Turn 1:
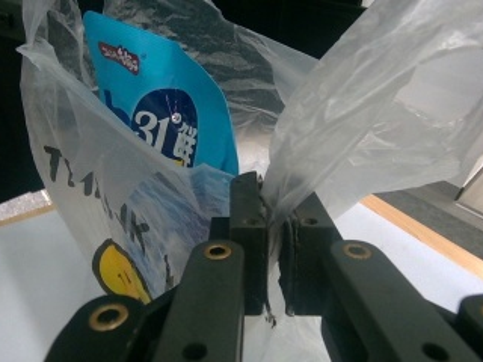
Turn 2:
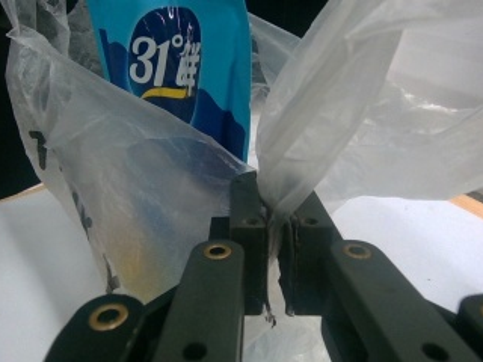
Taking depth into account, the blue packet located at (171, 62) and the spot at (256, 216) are 11.9 centimeters apart.
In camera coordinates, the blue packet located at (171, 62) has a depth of 17.1 centimeters.
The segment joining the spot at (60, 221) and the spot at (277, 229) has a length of 34.4 centimeters.
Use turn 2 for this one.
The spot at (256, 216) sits 8.5 centimeters from the camera.
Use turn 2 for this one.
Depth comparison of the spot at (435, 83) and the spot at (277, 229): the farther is the spot at (435, 83).
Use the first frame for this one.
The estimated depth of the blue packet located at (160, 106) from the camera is 18.9 centimeters.
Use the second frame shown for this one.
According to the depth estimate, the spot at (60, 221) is 36.1 centimeters from the camera.
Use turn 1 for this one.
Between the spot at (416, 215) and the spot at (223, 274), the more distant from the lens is the spot at (416, 215).
